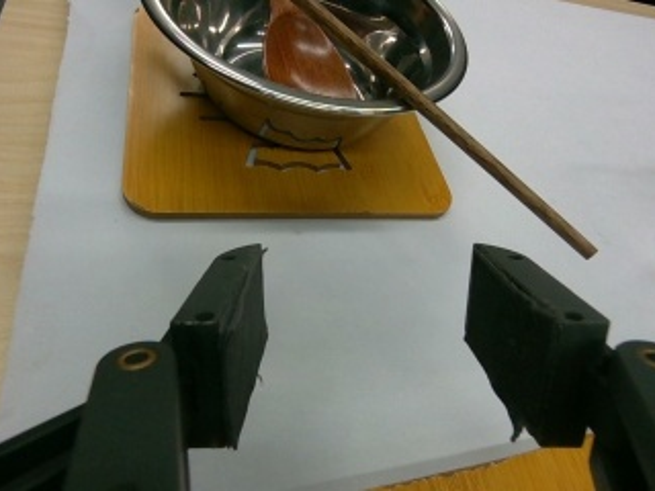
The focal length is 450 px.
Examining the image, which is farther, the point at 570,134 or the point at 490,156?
the point at 570,134

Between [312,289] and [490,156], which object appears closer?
[490,156]

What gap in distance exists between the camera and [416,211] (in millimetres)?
195

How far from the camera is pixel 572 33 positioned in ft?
1.188

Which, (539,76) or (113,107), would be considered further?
(539,76)

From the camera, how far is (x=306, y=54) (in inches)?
7.71

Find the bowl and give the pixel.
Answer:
[291, 119]

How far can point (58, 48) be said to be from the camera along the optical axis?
231 mm

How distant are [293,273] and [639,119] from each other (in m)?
0.289

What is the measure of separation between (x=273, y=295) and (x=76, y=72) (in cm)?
13.9

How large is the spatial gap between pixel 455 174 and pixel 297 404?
140 millimetres

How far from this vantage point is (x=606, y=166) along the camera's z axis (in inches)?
10.35

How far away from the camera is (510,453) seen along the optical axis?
14.6cm

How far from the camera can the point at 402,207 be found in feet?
0.638

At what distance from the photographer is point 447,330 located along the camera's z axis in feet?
0.555

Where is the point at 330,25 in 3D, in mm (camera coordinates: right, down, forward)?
(1, -82, 165)

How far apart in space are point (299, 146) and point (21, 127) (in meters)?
0.125

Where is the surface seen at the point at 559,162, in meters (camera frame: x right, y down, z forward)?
(0.134, -0.048, 0.253)
